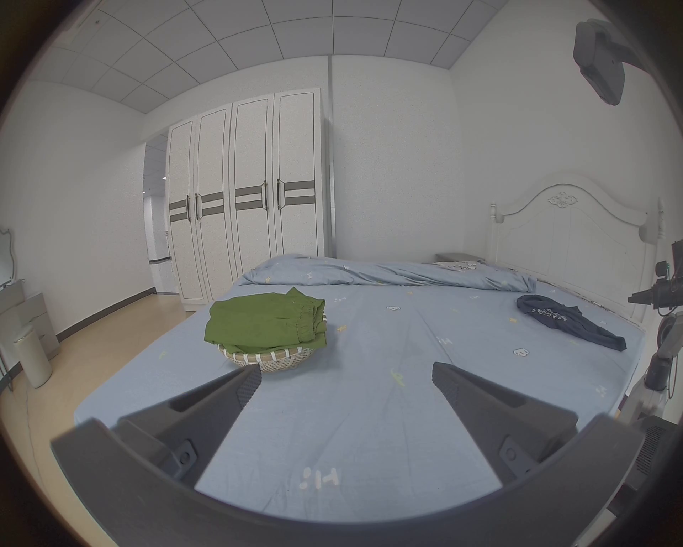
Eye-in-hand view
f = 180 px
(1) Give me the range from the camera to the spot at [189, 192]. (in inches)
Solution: The depth of the spot at [189, 192] is 51.9 inches.
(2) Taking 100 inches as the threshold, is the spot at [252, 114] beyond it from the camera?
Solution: nope
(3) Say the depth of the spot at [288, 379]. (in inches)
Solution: The z-distance from the camera to the spot at [288, 379] is 13.6 inches.
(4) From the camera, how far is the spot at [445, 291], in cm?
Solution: In this image, the depth of the spot at [445, 291] is roughly 81.8 centimetres.
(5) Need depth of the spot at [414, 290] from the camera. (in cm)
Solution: The spot at [414, 290] sits 85.4 centimetres from the camera.
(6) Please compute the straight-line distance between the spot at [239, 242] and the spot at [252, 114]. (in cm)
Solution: Taking depth into account, the spot at [239, 242] and the spot at [252, 114] are 112.6 centimetres apart.
